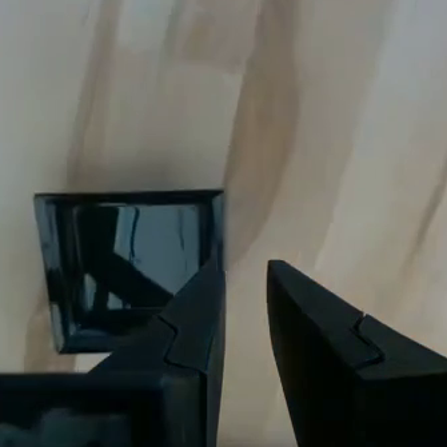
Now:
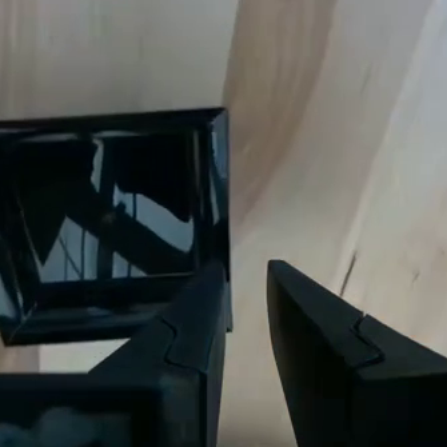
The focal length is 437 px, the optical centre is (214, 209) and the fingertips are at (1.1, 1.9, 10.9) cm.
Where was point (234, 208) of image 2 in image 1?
[229, 258]
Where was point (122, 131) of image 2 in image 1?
[153, 203]
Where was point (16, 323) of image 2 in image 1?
[65, 338]
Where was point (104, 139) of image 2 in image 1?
[143, 206]
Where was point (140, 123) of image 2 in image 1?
[165, 198]
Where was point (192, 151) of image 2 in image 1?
[200, 220]
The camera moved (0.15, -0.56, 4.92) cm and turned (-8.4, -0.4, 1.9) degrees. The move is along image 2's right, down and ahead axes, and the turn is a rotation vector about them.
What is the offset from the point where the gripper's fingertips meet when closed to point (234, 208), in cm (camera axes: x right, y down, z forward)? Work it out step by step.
Same point in image 1: (229, 258)
Lens distortion: small
Without the rotation = (229, 258) rotated by (8.4, 0.4, -1.9) degrees = (233, 193)
Parallax in y = 193 - 208 = -15 px
Pixels from centre = 193 - 209 = -16 px
Depth = (focal length × move down - pixels from centre × move ahead) / parallax = (437 × (-0.56) - (-16) × 4.92) / (-15) = (-244.72 - (-78.72)) / (-15) = -166 / (-15) = 11.1 cm
Right of the camera = (x - centre x) × depth / focal length = (234 - 214) × 11.1 / 437 = 0.5 cm
Down from the camera = (y - centre y) × depth / focal length = (208 - 209) × 11.1 / 437 = 0.0 cm
Offset = (right, down, depth) - fingertips = (0.5, 0.0, 11.1) - (1.1, 1.9, 10.9) = (-0.6, -1.9, 0.2) cm
Between the fingers? maybe
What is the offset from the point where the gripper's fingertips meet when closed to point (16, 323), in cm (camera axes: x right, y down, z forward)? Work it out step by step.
Same point in image 1: (65, 338)
Lens distortion: small
Without the rotation = (65, 338) rotated by (8.4, 0.4, -1.9) degrees = (76, 275)
Parallax in x = 76 - 16 = 60 px
Pixels from centre = 76 - 214 = -138 px
Depth = (focal length × move right - pixels from centre × move ahead) / parallax = (437 × 0.15 - (-138) × 4.92) / 60 = (65.55 - (-678.96)) / 60 = 744.51 / 60 = 12.4 cm
Right of the camera = (x - centre x) × depth / focal length = (16 - 214) × 12.4 / 437 = -5.6 cm
Down from the camera = (y - centre y) × depth / focal length = (323 - 209) × 12.4 / 437 = 3.2 cm
Offset = (right, down, depth) - fingertips = (-5.6, 3.2, 12.4) - (1.1, 1.9, 10.9) = (-6.7, 1.3, 1.5) cm
Between the fingers? no
